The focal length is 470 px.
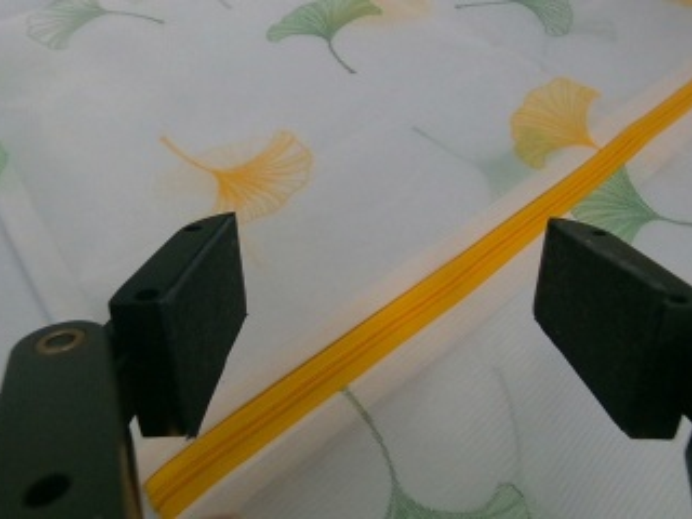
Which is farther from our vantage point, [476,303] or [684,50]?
[684,50]

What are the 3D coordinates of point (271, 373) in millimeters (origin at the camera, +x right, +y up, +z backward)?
(-21, -32, -135)

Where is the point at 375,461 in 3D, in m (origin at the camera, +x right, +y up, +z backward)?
(0.008, -0.053, -0.122)

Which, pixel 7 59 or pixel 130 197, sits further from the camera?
pixel 7 59

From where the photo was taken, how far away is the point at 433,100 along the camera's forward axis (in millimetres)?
194

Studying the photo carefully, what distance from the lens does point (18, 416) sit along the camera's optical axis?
0.058m

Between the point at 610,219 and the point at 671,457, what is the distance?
79 mm

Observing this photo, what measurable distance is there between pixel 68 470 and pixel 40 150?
16.9cm

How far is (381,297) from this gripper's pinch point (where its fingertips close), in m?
0.044

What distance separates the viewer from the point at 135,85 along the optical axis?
0.198 m

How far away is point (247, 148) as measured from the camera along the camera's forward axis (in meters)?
0.180

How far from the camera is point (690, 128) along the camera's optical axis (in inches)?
7.32

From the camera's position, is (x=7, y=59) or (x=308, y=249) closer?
(x=308, y=249)

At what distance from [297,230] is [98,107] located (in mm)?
103

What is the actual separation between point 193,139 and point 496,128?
0.391 feet

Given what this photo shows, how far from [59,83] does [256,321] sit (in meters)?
0.143

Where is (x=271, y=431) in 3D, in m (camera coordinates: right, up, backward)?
(-0.020, -0.046, -0.126)

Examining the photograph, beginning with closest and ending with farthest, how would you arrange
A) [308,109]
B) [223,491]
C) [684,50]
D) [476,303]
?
[223,491] < [476,303] < [308,109] < [684,50]

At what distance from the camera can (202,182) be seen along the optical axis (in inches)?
6.76

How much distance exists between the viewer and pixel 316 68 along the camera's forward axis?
20.3 cm

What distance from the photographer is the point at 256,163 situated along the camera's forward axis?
0.578ft

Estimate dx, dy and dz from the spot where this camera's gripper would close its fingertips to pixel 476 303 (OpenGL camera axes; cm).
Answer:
(3.3, -1.8, -3.9)

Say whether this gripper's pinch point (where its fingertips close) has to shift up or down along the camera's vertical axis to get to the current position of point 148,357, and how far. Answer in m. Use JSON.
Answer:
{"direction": "down", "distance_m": 0.020}

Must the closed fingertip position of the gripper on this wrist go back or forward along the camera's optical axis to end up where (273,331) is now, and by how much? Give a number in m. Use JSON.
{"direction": "forward", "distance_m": 0.034}

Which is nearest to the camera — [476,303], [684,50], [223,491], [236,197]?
[223,491]

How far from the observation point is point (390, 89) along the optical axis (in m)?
0.197
